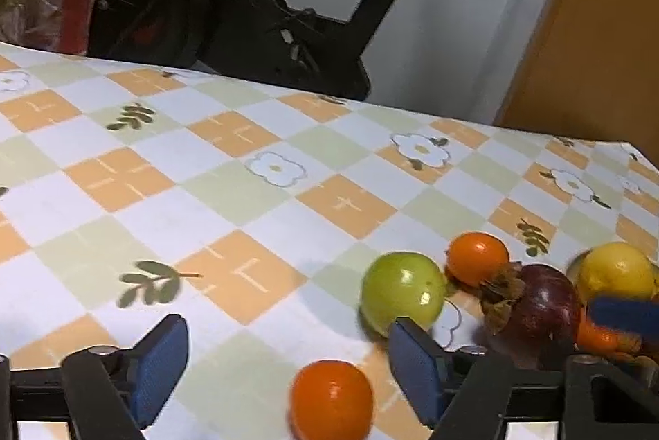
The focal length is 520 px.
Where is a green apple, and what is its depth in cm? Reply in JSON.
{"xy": [401, 284], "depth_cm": 25.7}
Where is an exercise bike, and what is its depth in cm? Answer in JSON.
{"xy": [159, 8], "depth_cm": 112.3}
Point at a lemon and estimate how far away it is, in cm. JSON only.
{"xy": [613, 268], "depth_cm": 29.6}
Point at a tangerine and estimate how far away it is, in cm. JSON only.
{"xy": [332, 393], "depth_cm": 20.3}
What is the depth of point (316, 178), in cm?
38.5
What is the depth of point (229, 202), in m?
0.339
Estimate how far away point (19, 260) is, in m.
0.256
